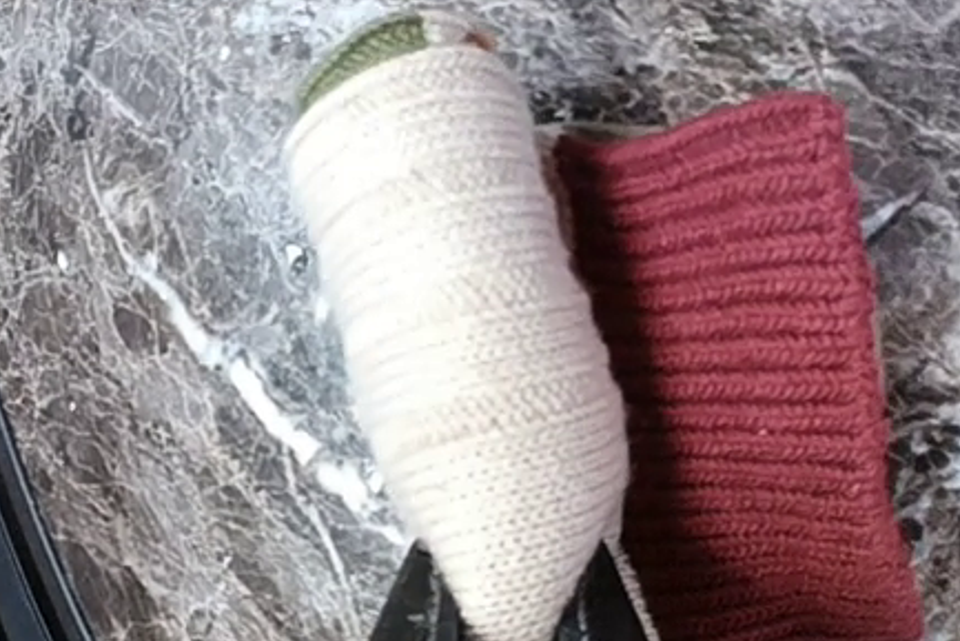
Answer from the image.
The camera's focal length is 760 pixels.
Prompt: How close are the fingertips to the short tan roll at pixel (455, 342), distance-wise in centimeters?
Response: About 2.6 centimeters straight-line.

